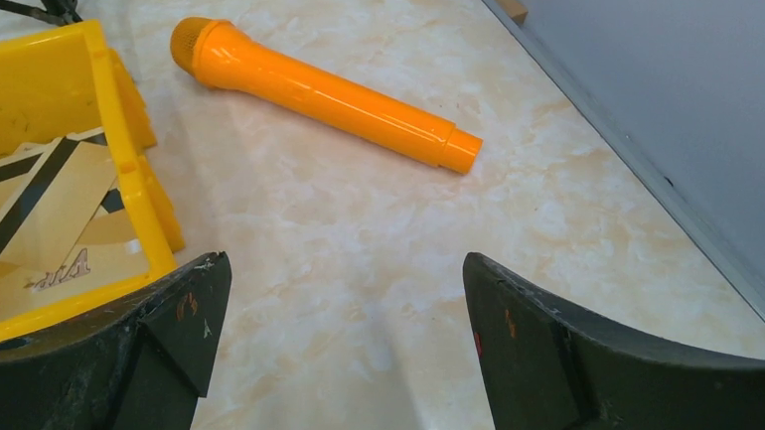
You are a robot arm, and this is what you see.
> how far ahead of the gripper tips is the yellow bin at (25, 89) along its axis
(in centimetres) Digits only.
14.0
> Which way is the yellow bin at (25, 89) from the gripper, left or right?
left
